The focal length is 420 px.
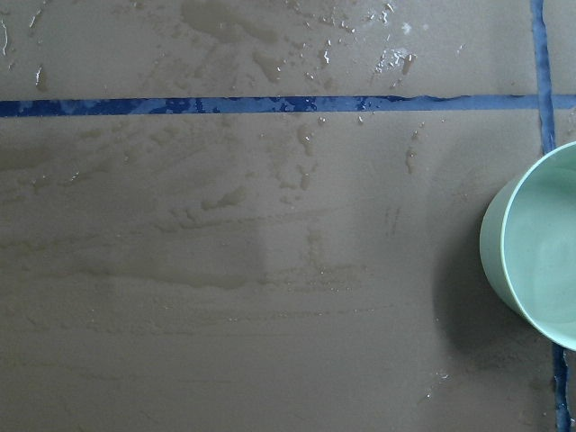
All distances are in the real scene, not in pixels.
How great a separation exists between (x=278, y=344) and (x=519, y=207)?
0.178 metres

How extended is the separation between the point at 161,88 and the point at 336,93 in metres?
0.111

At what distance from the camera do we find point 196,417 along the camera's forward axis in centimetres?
25.5

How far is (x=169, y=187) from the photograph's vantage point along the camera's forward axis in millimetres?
260

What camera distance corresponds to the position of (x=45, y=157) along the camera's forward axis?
0.256m

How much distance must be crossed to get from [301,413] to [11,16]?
306 millimetres

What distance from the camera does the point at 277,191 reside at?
26.5 centimetres

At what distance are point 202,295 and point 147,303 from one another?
3.3 cm

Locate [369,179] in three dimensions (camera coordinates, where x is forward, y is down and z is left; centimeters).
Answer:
(26.9, -2.5, -5.2)

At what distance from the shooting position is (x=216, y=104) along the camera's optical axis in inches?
10.43

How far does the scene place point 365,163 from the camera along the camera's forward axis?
0.885ft

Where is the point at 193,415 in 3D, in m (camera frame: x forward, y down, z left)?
(0.255, 0.120, 0.057)

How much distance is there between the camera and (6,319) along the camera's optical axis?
249 millimetres

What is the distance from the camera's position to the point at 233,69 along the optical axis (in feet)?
0.875

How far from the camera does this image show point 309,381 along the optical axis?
261 mm

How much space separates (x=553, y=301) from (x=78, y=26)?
0.348 meters

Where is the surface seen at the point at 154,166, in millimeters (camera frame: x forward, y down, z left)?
(260, -33, 83)

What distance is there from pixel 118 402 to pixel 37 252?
0.103 metres
